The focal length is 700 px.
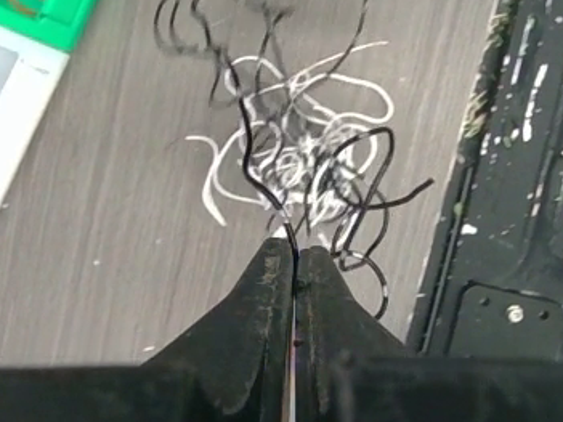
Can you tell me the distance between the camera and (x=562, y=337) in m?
0.460

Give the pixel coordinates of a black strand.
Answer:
(292,239)

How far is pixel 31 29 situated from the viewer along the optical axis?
15.97 inches

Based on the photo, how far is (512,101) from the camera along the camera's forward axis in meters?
0.445

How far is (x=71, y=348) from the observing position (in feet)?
1.606

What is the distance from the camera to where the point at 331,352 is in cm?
8.6

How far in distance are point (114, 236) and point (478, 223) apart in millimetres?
245

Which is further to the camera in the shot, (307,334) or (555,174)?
(555,174)

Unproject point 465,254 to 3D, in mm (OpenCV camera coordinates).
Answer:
(123, 28, 461)

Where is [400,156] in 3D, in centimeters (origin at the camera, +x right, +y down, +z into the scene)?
(7.9, -3.6, 45.5)

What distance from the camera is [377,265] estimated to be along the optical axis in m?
0.468

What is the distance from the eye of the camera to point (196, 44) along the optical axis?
17.83 inches

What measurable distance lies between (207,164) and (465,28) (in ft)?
0.628

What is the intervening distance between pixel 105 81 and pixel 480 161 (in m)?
0.254

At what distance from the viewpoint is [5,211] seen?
1.568 feet

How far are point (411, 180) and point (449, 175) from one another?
0.084ft

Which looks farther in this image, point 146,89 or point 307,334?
point 146,89

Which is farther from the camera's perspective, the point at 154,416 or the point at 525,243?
the point at 525,243
